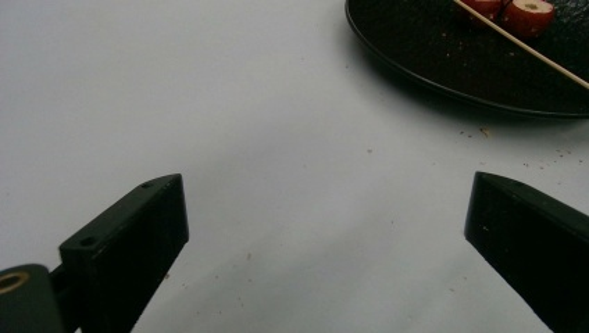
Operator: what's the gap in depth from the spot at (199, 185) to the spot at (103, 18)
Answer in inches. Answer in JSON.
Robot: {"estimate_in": 3.9}
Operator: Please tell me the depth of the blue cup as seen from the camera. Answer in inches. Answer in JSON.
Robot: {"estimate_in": null}
